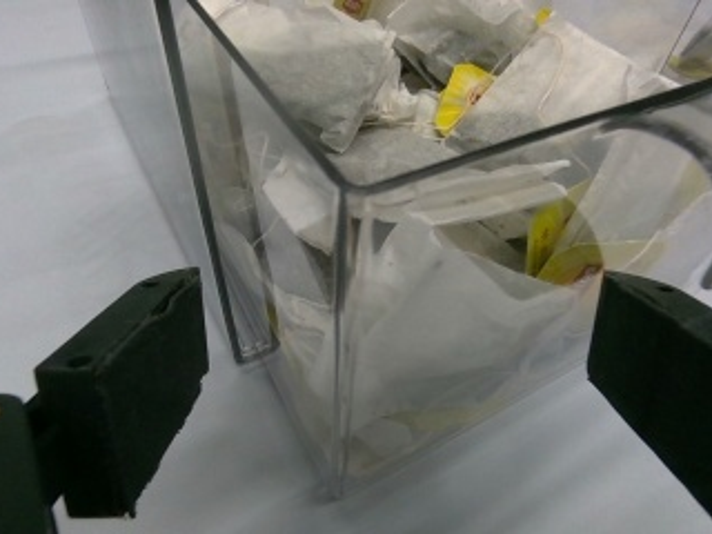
does pixel x=599, y=446 sit closer to the lens than pixel x=27, y=23 does
(A) Yes
(B) No
(A)

does pixel x=228, y=368 sit closer to the lens than pixel x=32, y=174 does
(A) Yes
(B) No
(A)

At what distance from the camera does pixel x=16, y=228 appear?
(A) 0.184 meters
(B) 0.055 meters
(C) 0.123 meters
(D) 0.082 meters
(A)

How distant is pixel x=228, y=368 from pixel x=21, y=277?
(A) 0.086 meters
(B) 0.045 meters
(C) 0.012 meters
(D) 0.024 meters
(A)

So how far away from us is pixel x=116, y=265 in this picture?
(A) 0.341 meters
(B) 0.174 meters
(B)

